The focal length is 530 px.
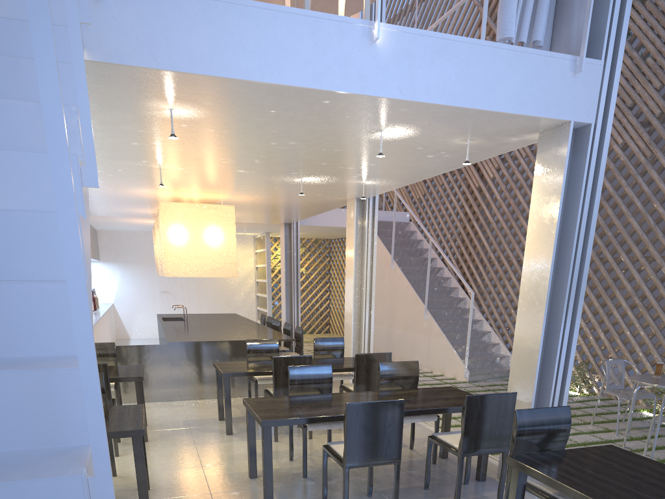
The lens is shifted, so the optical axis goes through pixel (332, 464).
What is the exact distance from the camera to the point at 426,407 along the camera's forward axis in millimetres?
1957

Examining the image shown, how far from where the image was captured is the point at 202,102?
4.96 ft

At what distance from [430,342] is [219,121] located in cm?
306

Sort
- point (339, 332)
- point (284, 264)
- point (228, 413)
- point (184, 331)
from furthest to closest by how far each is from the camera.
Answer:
point (339, 332) → point (284, 264) → point (184, 331) → point (228, 413)

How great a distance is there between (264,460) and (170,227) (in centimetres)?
210

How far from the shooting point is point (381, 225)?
5.30m

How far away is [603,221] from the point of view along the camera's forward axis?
3541 mm

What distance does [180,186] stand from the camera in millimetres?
2988

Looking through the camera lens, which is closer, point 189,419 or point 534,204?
point 534,204

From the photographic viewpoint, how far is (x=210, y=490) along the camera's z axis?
2008 millimetres

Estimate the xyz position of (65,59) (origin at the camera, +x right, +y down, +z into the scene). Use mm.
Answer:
(-518, -786, 1038)

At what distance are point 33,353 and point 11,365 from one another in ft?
0.26

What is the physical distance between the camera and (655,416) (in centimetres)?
235

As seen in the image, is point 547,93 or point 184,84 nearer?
point 184,84

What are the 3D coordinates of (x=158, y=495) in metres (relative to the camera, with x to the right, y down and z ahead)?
(-0.64, 0.11, 1.96)

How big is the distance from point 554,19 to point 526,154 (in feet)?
8.80

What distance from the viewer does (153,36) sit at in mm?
1247

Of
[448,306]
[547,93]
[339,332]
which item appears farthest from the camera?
[339,332]

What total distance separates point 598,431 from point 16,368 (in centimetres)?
284

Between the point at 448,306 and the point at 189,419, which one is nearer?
the point at 189,419

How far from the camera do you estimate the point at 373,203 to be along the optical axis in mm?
3368

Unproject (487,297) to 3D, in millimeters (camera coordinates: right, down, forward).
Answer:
(1336, -1436, 4608)

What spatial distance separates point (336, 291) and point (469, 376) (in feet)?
12.0
